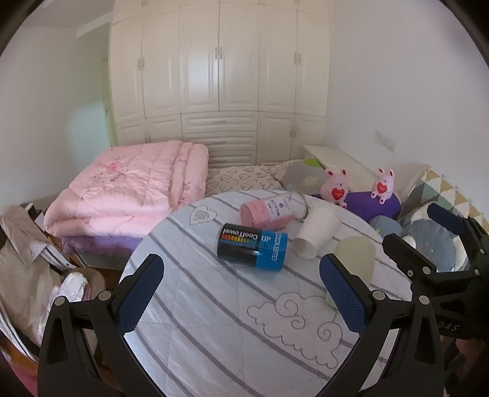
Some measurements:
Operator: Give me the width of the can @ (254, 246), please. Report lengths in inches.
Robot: Probably around 2.4 inches.
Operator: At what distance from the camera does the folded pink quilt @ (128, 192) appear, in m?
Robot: I'd estimate 0.777 meters.
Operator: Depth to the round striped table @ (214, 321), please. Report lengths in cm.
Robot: Roughly 22.4 centimeters.
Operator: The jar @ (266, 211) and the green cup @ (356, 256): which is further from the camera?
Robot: That would be the jar.
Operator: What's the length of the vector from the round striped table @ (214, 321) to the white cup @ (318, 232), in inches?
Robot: My estimate is 8.7 inches.
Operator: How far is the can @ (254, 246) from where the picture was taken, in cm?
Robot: Somewhere near 27.9 centimeters.
